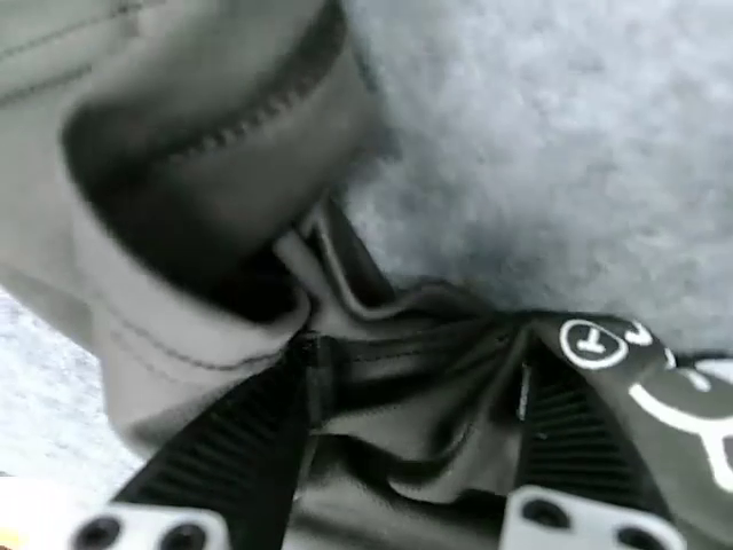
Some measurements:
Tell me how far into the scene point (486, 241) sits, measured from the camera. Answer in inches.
4.4 inches.
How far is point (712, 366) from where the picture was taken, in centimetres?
12.2 centimetres.
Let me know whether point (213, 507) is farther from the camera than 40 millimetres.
Yep.
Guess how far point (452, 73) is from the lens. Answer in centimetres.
9.0 centimetres.
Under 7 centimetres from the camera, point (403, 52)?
Nope.
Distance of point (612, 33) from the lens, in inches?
3.2 inches.
